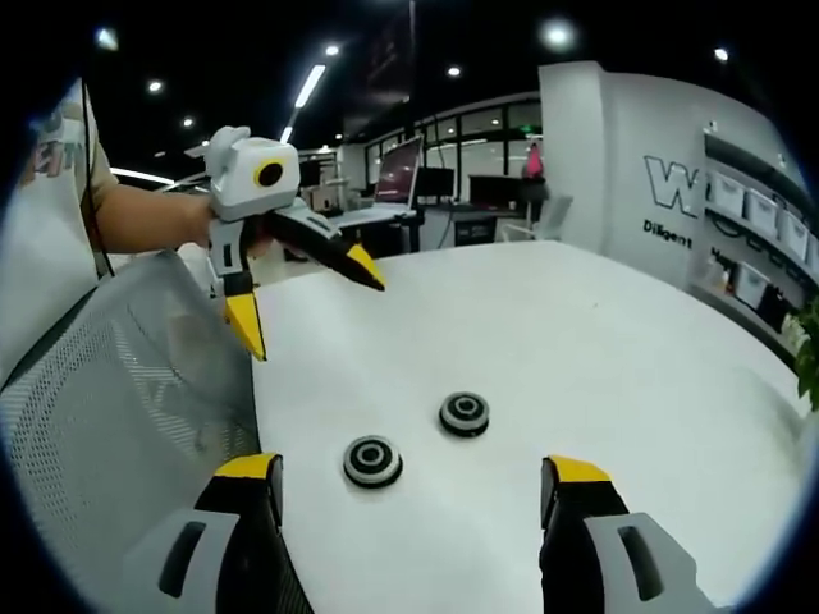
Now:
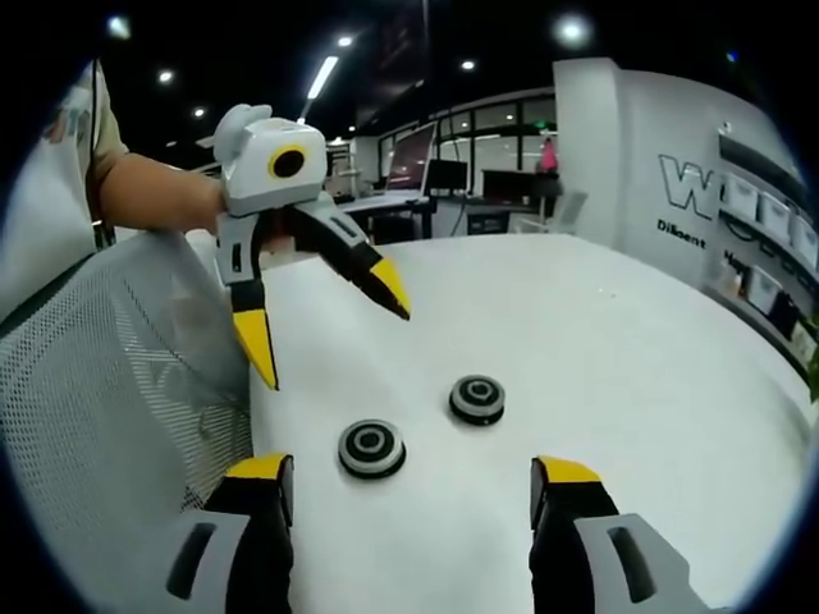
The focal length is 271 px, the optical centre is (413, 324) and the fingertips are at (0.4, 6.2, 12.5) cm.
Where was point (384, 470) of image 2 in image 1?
[383, 481]
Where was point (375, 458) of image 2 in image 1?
[376, 470]
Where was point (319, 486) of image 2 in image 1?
[326, 496]
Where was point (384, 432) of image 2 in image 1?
[383, 448]
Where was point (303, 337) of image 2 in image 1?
[295, 352]
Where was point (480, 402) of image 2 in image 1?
[467, 417]
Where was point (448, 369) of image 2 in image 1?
[437, 384]
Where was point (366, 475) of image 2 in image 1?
[368, 484]
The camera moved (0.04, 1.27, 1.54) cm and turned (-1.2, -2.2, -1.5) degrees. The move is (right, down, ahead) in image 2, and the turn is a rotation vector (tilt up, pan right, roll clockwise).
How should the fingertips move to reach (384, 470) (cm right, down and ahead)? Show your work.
Match in image 1: (383, 481)
Lens distortion: too large to triangulate
Depth by eye ≈ 14.8 cm
Right of the camera ≈ -1.8 cm
Down from the camera ≈ 9.0 cm
Offset = (right, down, depth) - fingertips = (-1.8, 9.0, 14.8) - (0.4, 6.2, 12.5) = (-2.2, 2.8, 2.3) cm
Between the fingers? no
